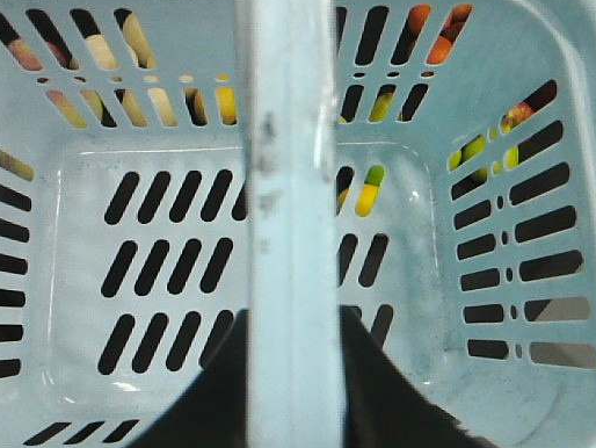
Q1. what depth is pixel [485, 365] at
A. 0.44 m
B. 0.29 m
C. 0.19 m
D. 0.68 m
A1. B. 0.29 m

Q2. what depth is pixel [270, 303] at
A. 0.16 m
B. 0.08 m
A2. B. 0.08 m

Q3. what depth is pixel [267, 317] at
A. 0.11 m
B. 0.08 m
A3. B. 0.08 m

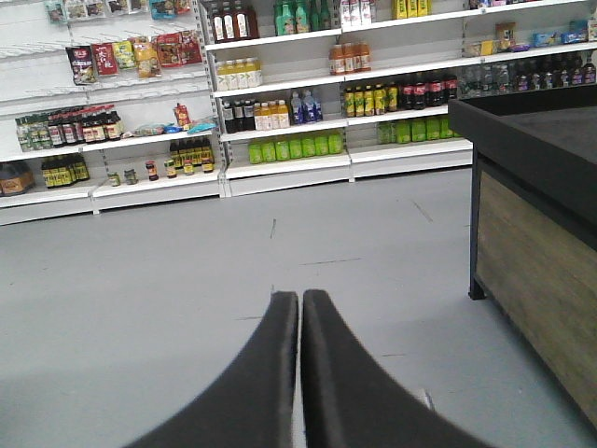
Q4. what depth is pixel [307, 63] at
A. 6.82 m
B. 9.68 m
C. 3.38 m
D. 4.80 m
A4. C. 3.38 m

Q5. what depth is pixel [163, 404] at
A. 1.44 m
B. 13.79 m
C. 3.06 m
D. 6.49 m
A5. A. 1.44 m

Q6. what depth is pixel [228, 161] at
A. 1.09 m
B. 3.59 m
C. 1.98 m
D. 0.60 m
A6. B. 3.59 m

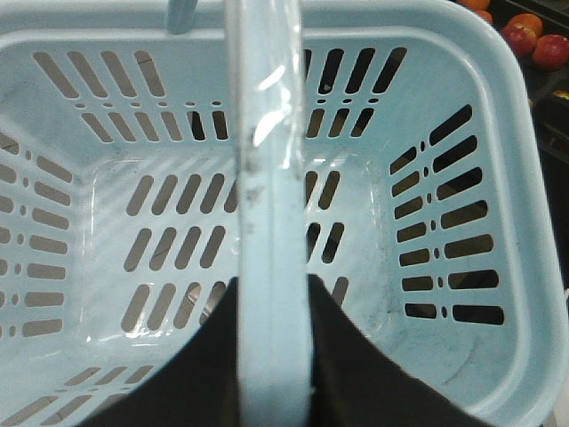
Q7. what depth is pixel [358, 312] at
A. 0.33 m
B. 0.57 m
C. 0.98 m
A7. A. 0.33 m

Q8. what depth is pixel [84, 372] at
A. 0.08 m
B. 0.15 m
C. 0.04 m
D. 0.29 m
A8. D. 0.29 m

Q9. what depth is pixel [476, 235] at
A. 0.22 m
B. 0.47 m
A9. A. 0.22 m

